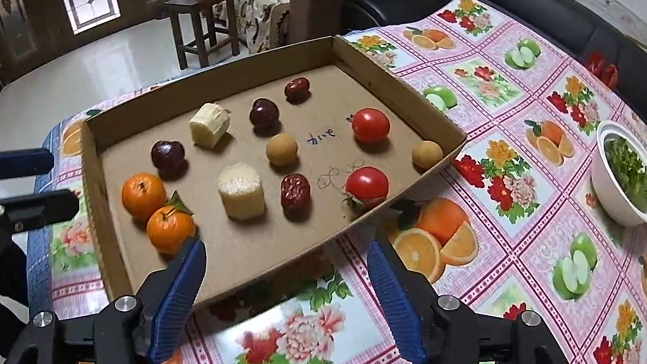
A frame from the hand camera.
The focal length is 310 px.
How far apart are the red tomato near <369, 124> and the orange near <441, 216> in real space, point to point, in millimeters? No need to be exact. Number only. 101
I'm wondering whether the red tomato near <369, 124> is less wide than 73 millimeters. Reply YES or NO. YES.
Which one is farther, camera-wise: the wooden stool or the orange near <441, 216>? wooden stool
